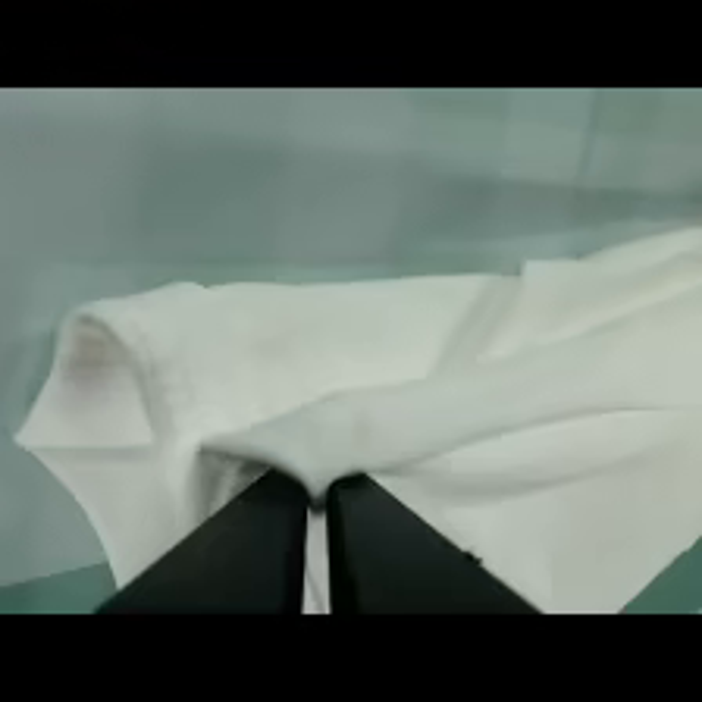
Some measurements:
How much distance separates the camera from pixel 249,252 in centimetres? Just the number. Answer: 20.0
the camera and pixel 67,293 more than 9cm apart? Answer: yep
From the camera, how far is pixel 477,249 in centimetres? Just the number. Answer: 24.7
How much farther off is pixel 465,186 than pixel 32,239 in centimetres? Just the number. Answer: 6.7
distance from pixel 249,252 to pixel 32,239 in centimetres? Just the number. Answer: 5.5
